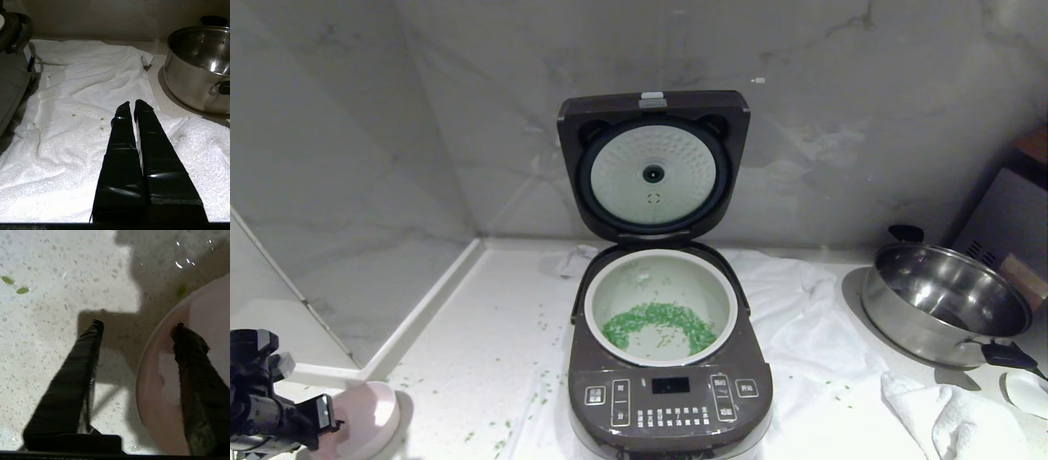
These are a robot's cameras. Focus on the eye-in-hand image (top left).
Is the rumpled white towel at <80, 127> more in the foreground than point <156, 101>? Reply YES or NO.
YES.
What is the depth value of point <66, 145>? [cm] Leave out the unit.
38.7
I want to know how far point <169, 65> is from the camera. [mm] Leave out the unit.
472
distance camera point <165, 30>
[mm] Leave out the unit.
653
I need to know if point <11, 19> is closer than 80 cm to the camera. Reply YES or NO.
YES.
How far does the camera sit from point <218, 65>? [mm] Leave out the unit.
548
